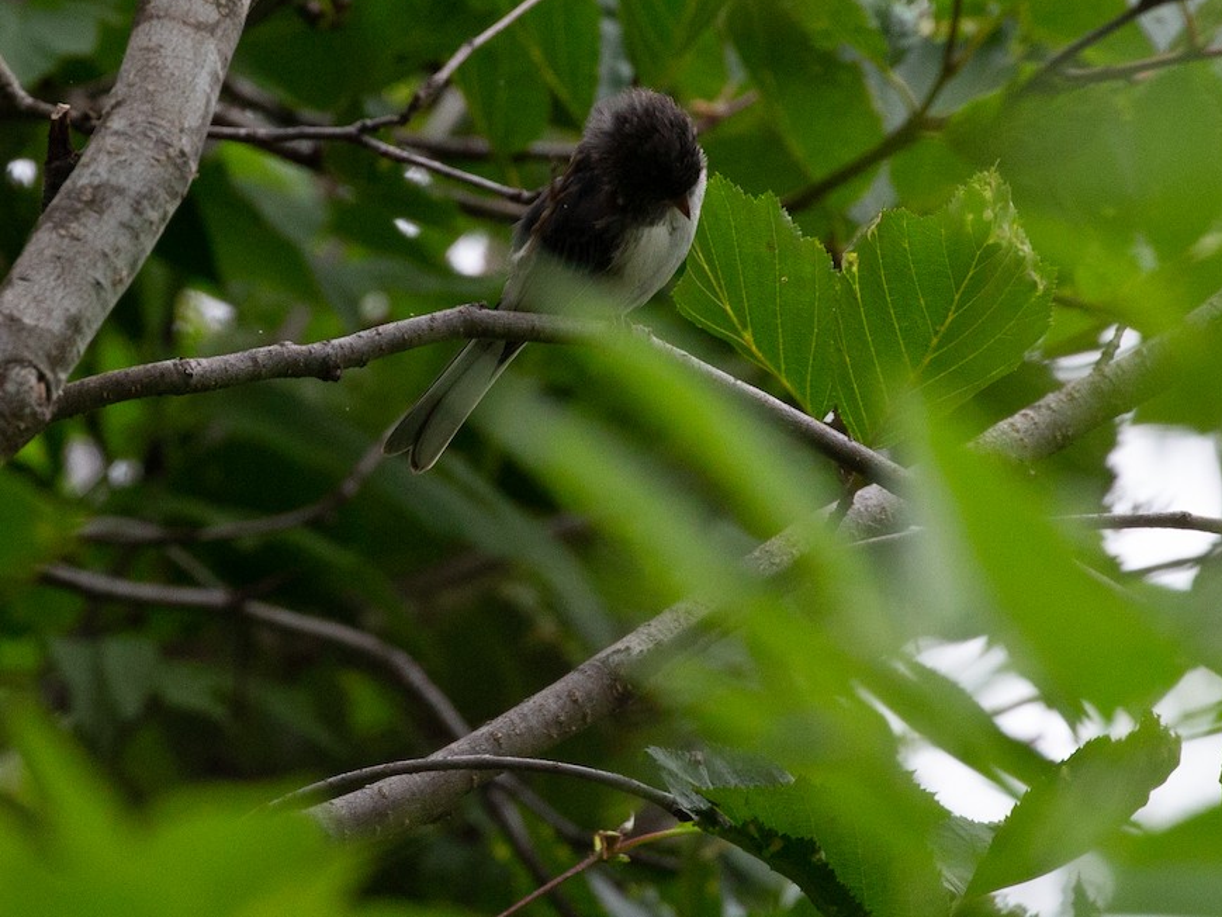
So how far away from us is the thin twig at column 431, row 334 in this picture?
745mm
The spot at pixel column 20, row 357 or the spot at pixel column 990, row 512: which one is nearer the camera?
the spot at pixel column 990, row 512
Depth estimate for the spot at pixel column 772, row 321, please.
605mm
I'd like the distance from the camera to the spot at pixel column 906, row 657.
420mm
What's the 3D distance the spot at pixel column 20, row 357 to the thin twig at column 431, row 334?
164mm
